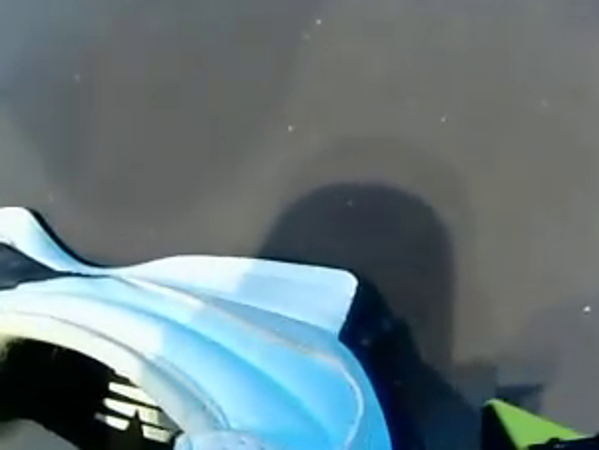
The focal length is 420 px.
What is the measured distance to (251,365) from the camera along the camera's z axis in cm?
7.9

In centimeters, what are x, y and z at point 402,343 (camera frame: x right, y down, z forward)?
(3.6, 4.2, 14.2)

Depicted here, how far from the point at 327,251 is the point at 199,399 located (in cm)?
8.6

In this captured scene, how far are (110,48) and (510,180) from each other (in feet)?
0.595

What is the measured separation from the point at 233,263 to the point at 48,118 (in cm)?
12.7

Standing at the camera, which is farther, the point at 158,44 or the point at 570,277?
the point at 158,44

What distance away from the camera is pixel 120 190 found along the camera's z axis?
0.540 ft

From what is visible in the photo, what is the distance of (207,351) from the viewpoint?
0.259 ft

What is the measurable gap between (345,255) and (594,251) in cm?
9.5

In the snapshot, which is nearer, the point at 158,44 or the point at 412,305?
the point at 412,305

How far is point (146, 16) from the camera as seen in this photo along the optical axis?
16.7 centimetres

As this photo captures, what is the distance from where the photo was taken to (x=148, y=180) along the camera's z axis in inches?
6.38

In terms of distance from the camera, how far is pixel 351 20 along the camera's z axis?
0.491ft

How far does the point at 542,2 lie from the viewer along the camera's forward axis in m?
0.136

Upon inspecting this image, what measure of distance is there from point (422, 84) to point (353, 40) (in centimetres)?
3.2

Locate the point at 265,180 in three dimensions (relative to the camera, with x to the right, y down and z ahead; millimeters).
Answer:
(-13, -16, 153)

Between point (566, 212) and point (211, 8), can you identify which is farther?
point (211, 8)

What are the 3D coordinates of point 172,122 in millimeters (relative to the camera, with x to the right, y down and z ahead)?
(-53, -41, 161)

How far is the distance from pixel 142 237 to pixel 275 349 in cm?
9.9

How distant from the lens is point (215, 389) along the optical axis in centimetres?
7.2

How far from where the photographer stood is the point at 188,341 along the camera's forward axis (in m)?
0.080
